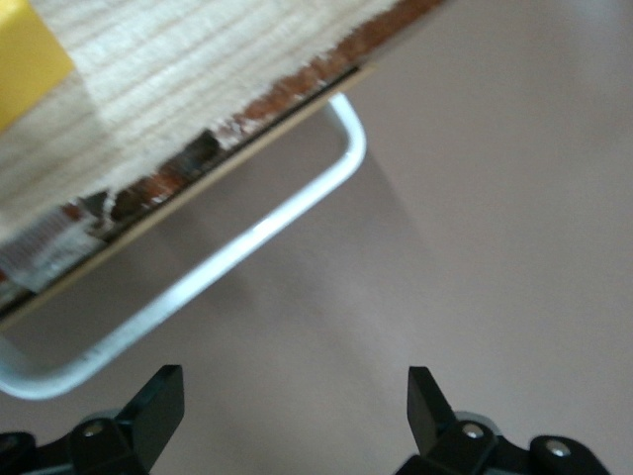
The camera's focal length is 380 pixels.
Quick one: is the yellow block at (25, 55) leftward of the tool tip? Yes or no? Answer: Yes
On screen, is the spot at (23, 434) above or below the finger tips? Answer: Below
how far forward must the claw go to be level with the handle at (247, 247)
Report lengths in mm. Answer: 131
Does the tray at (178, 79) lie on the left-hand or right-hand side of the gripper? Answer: left
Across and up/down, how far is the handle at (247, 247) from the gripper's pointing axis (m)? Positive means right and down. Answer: (-0.044, -0.046)
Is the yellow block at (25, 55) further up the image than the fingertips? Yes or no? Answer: Yes
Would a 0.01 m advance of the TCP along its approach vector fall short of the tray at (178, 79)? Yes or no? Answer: Yes
